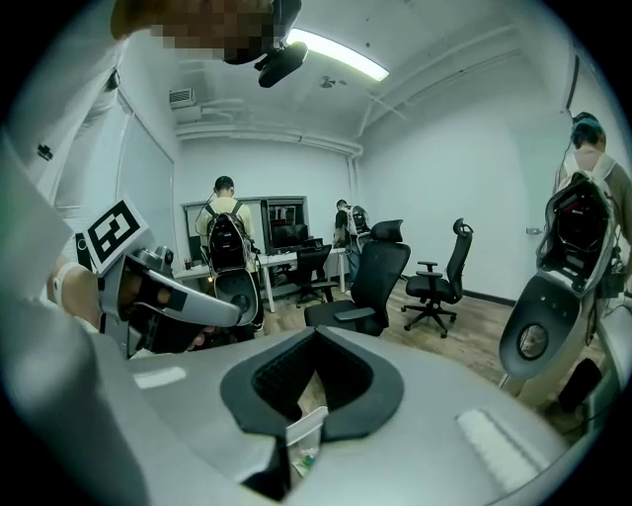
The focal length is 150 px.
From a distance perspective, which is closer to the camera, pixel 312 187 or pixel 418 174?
pixel 418 174

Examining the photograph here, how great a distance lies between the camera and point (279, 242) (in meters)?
2.422

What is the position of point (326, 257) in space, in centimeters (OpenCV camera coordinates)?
(17.1, 4.4, 208.8)

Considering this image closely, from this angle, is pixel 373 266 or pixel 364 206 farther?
pixel 364 206

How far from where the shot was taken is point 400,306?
6.007 feet

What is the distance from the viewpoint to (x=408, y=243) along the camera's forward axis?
8.085ft

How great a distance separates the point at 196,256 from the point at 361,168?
372.8 cm

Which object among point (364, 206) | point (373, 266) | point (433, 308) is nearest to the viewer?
point (373, 266)

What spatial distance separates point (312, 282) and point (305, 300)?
17.01 inches

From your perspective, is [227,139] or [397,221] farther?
[227,139]

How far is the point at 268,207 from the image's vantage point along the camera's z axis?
8.523 ft

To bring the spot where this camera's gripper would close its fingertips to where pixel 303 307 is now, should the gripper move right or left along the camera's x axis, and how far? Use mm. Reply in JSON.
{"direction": "left", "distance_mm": 148}

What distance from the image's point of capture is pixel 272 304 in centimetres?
205.1

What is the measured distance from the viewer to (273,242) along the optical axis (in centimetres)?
238.1

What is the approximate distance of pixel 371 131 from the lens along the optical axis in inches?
103.02

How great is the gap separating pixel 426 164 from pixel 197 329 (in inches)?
118.85

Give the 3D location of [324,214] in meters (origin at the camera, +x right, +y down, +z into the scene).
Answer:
(0.205, -0.788, 2.939)

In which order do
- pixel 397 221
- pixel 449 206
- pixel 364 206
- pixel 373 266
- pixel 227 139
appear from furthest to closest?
1. pixel 364 206
2. pixel 227 139
3. pixel 449 206
4. pixel 373 266
5. pixel 397 221

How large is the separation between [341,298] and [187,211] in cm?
293.5

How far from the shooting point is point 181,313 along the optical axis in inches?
4.16

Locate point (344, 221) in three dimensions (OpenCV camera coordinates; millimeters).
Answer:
(459, -497, 2242)

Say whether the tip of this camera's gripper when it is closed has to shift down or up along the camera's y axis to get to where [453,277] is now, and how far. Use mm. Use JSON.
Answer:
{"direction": "down", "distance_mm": 159}

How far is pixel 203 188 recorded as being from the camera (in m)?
2.011

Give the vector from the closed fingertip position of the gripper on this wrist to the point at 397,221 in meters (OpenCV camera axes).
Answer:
(0.621, -0.293, 0.905)

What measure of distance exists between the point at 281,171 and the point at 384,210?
213.0 centimetres

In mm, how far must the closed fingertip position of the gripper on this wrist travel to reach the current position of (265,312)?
2235

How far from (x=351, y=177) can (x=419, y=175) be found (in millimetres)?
1468
